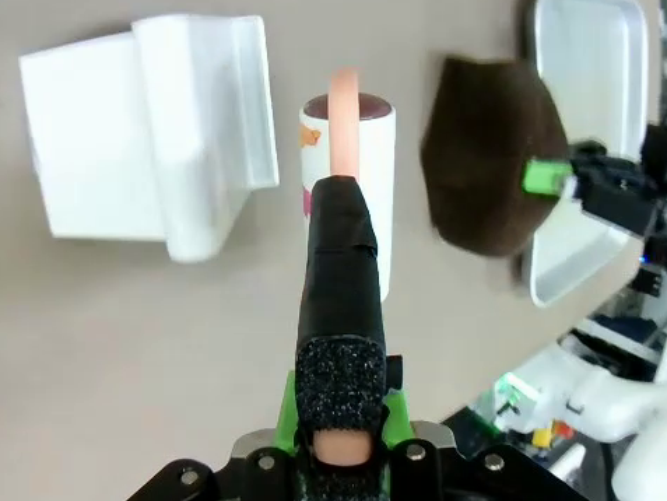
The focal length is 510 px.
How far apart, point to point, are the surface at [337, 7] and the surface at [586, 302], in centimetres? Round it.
Approx. 60 centimetres.
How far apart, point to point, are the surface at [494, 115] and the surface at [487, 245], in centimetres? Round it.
Approx. 11 centimetres.
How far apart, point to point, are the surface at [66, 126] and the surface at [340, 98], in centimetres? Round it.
Approx. 15 centimetres.
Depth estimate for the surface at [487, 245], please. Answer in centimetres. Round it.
Approx. 41 centimetres.
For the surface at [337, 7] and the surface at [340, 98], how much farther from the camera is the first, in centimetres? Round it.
Approx. 15 centimetres.
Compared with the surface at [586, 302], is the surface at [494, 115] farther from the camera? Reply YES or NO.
NO.
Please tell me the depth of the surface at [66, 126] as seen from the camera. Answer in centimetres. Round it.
Approx. 23 centimetres.
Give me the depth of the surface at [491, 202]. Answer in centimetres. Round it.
Approx. 39 centimetres.
